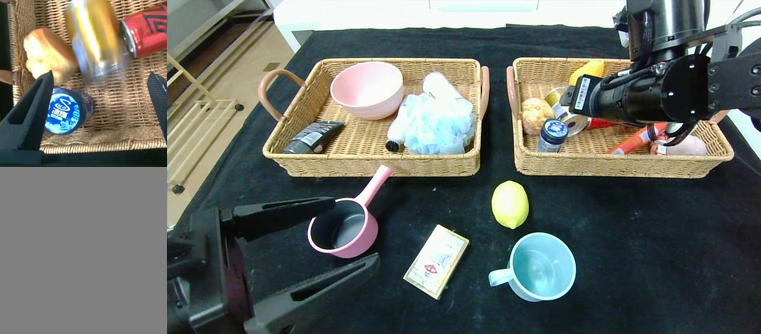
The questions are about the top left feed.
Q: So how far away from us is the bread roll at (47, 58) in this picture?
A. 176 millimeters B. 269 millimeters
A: A
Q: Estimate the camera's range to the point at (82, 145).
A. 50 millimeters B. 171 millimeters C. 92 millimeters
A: B
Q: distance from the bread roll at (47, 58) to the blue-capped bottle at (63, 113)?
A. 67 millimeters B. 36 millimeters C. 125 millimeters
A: A
